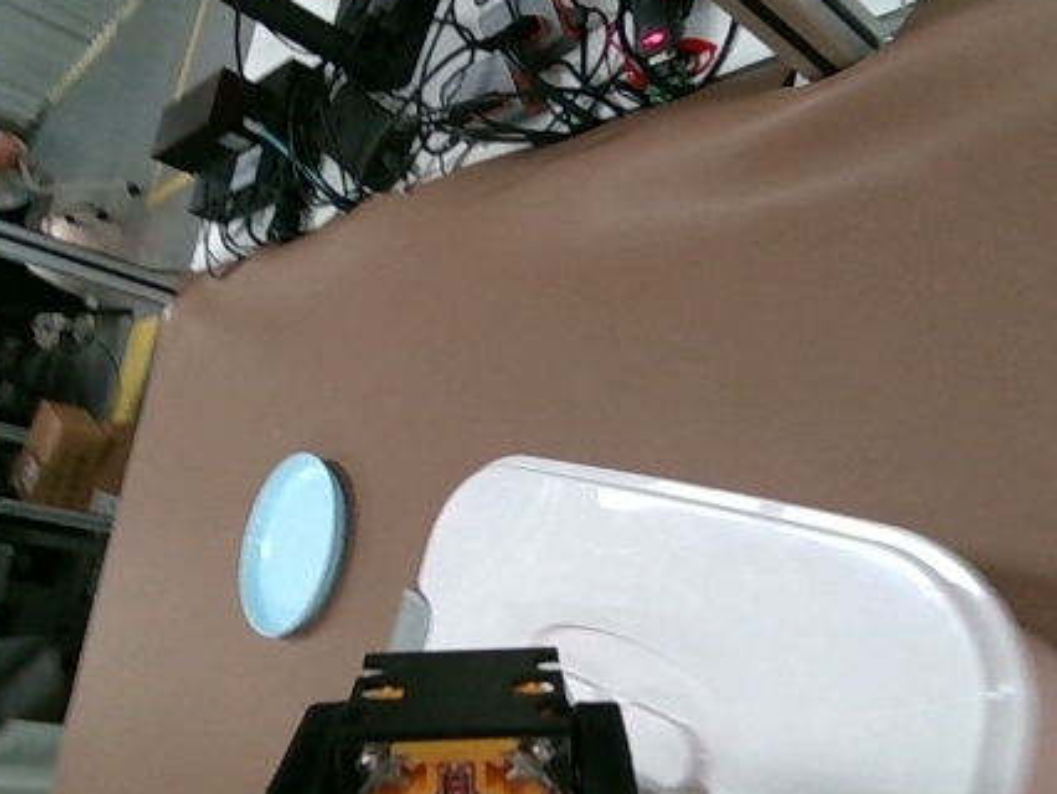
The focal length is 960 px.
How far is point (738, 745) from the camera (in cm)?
36.4
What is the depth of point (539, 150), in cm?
84.7
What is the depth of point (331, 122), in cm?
116.9
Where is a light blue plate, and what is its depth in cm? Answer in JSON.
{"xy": [291, 549], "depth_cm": 97.8}
